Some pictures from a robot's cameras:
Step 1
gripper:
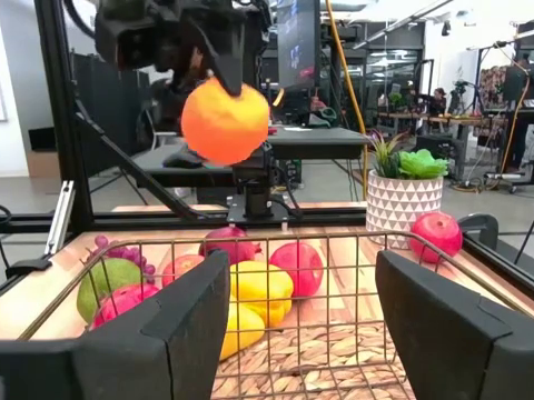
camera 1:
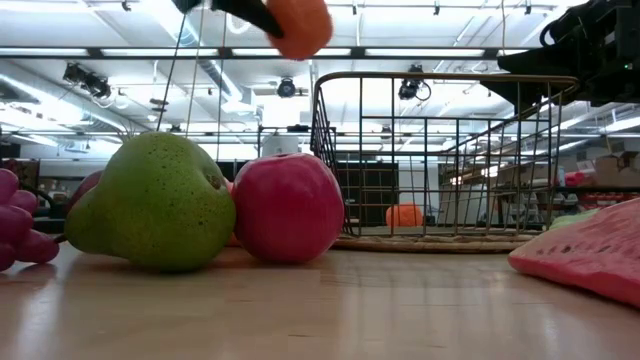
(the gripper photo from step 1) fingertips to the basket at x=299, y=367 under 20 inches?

yes

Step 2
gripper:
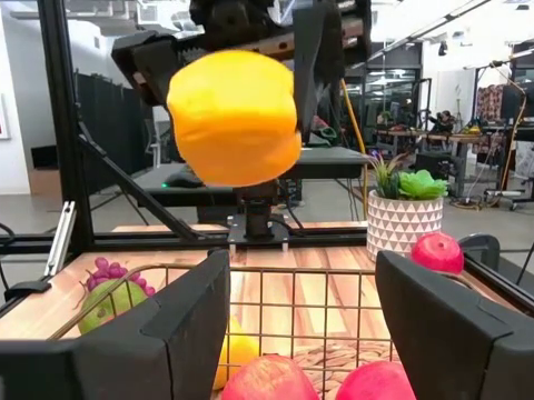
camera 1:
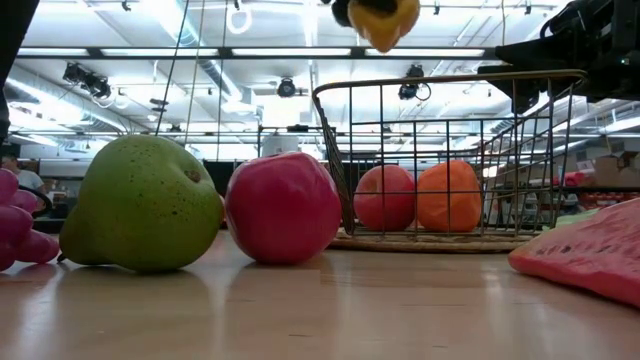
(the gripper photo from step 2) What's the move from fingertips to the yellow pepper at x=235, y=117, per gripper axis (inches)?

left: 1.2 inches; up: 1.2 inches; forward: 3.6 inches

